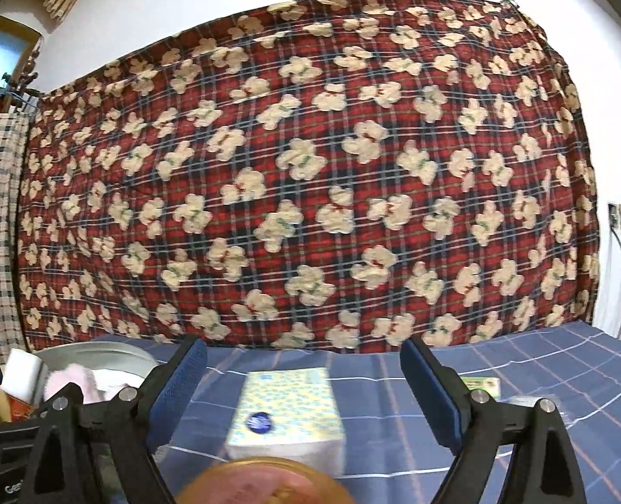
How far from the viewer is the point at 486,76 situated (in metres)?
0.398

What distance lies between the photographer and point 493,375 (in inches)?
11.87

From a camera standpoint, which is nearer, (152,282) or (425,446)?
(425,446)

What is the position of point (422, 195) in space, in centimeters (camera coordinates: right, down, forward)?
(19.1, -9.8, 42.1)

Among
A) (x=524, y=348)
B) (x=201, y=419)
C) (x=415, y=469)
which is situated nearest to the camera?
(x=415, y=469)

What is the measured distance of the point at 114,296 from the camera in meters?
0.496

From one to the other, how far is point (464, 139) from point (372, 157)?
0.194 metres

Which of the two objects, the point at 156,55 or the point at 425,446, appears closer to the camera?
the point at 425,446

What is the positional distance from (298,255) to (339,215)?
0.094m

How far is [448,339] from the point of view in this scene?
1.455ft

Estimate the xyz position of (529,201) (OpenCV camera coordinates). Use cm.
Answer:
(44.4, -10.9, 40.1)

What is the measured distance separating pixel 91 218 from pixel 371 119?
625mm

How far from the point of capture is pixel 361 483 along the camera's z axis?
159 mm

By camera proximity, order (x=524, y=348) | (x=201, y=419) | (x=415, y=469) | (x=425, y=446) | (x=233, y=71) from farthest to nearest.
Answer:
(x=233, y=71) → (x=524, y=348) → (x=201, y=419) → (x=425, y=446) → (x=415, y=469)

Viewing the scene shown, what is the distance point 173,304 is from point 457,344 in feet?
1.830

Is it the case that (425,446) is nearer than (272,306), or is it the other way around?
(425,446)

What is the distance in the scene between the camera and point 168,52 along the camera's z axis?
17.43 inches

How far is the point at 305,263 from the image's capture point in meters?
0.439

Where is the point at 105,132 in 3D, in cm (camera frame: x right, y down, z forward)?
(-50.1, -30.5, 47.2)

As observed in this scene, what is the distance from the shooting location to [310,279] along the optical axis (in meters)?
0.440

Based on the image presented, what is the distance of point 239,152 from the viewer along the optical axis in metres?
0.425

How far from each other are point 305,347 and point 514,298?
430 mm

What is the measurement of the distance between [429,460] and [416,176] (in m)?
0.410
